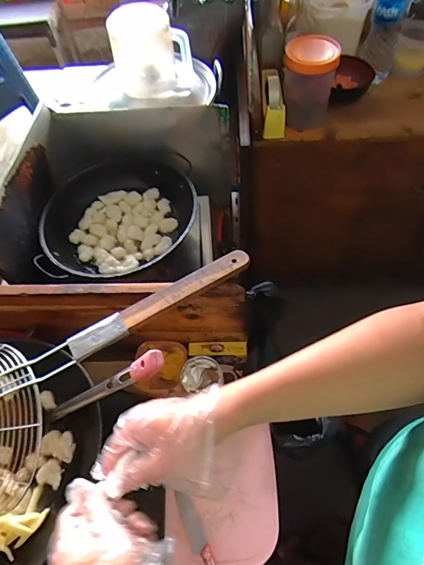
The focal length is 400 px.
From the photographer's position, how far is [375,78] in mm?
1088

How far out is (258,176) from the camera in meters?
1.174

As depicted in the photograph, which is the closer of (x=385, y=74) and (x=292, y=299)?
(x=385, y=74)

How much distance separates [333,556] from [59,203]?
4.325 ft

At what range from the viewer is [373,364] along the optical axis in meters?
0.381

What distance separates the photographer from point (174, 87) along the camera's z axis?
959 mm

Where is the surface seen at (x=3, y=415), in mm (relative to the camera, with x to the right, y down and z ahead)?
(-314, 202, 597)

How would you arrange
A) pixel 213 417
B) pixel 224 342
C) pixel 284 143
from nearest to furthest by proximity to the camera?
pixel 213 417, pixel 224 342, pixel 284 143

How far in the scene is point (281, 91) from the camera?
3.323 ft

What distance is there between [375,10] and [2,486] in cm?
128.3

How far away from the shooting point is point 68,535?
37.7cm

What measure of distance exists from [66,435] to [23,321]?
0.215 m

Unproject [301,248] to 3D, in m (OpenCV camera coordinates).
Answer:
(0.336, -0.129, 1.479)

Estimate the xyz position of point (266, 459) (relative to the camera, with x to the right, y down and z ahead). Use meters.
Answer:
(0.095, 0.309, 0.690)

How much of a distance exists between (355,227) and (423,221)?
0.215 meters

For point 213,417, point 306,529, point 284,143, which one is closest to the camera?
point 213,417

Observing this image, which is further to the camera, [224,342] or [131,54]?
[131,54]

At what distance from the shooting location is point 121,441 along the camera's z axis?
1.333ft

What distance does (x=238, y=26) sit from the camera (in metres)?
1.070

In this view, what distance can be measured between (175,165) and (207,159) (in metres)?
0.166

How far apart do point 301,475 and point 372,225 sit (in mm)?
863

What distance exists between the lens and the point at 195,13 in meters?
1.066

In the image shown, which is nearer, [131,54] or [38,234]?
[38,234]
